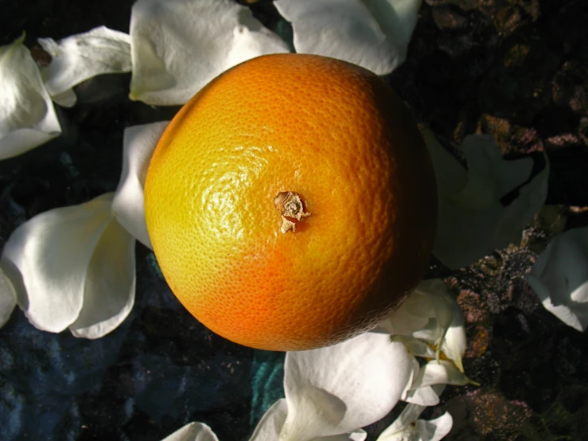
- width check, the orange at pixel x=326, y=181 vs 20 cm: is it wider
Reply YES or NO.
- NO
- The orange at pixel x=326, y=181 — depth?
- It's about 25.9 cm away.
